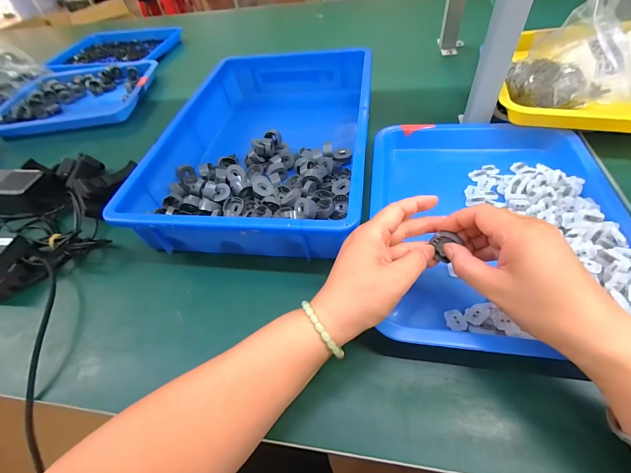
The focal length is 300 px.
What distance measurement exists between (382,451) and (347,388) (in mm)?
52

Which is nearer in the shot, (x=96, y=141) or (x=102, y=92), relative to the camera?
(x=96, y=141)

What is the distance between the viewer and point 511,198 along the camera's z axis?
37.2 cm

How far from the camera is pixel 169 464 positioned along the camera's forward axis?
0.19 meters

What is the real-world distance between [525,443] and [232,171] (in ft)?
1.40

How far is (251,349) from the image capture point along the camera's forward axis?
0.23 meters

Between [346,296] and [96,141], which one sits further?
[96,141]

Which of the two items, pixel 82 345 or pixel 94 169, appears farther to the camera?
pixel 94 169

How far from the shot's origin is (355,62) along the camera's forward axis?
561mm

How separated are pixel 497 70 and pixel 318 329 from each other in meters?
0.41

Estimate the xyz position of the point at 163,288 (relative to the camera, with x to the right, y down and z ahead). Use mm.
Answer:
(-181, 62, 362)

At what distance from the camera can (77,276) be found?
0.39 metres

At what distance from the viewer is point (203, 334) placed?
0.33 meters

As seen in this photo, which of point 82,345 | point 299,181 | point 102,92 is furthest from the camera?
point 102,92

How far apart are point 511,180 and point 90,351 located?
0.53 meters

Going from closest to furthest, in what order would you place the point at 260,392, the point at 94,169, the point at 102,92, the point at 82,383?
1. the point at 260,392
2. the point at 82,383
3. the point at 94,169
4. the point at 102,92

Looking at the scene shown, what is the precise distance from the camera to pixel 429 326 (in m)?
0.29

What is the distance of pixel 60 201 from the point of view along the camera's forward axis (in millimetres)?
477

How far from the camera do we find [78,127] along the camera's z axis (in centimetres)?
62.0

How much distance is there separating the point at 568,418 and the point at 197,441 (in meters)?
0.28

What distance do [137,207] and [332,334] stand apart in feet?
0.97

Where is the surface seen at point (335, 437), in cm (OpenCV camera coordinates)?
(1.6, 16.5, 24.9)

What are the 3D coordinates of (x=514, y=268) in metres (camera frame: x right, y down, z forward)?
(0.141, 0.023, 0.216)
